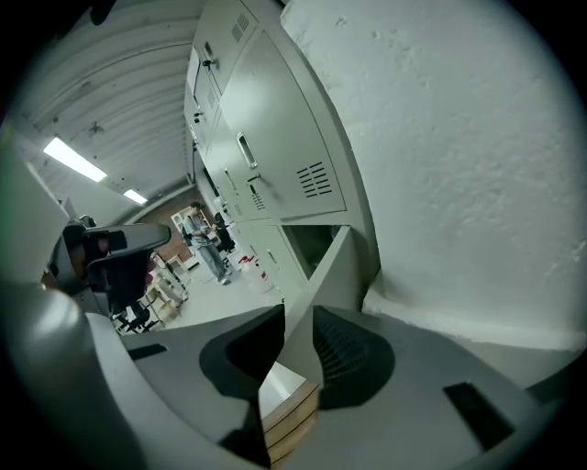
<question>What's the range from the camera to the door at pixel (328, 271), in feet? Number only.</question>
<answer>0.7</answer>
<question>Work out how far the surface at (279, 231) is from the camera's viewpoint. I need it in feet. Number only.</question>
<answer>1.7</answer>
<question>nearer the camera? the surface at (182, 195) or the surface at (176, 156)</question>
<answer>surface at (176, 156)</answer>
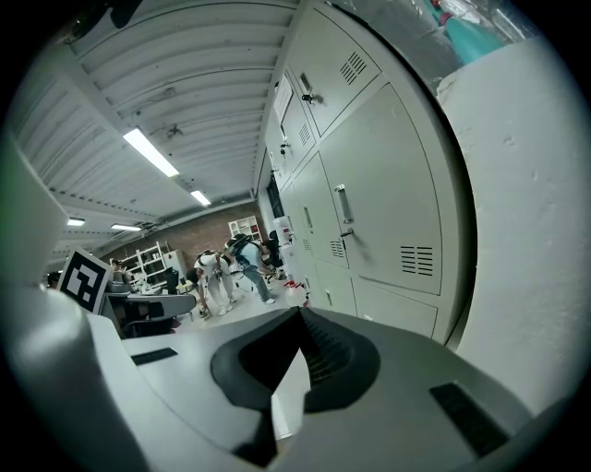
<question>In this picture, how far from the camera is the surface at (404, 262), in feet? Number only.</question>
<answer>0.8</answer>
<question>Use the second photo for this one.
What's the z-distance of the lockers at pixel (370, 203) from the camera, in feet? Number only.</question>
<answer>1.0</answer>
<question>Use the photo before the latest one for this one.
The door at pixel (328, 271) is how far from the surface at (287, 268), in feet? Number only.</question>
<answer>1.6</answer>
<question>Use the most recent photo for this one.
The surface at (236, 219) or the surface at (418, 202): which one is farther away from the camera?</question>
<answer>surface at (236, 219)</answer>
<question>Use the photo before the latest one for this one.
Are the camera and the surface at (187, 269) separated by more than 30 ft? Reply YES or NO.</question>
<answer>NO</answer>
